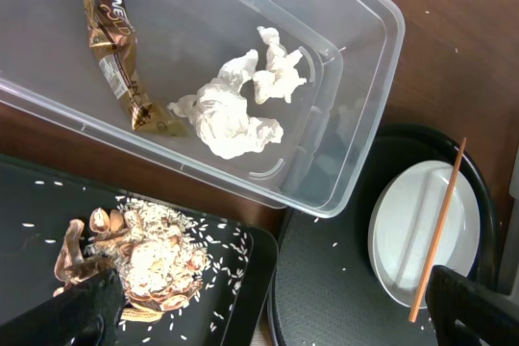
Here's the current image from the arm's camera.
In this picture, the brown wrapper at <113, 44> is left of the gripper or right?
left

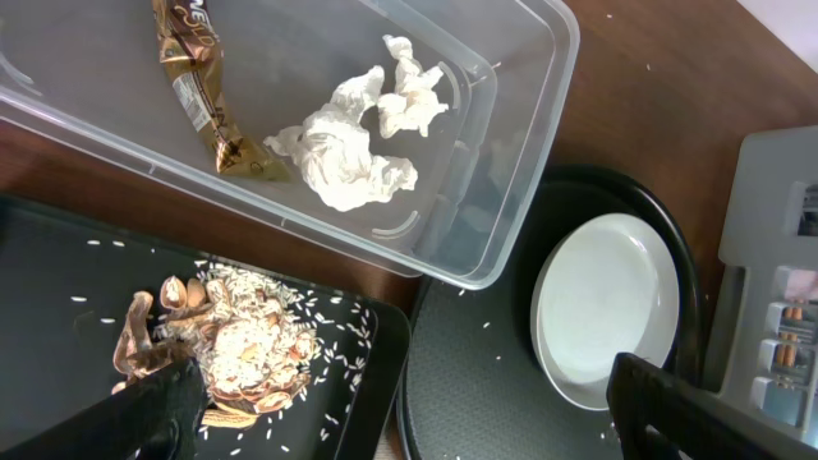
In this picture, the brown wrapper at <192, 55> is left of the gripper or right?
left

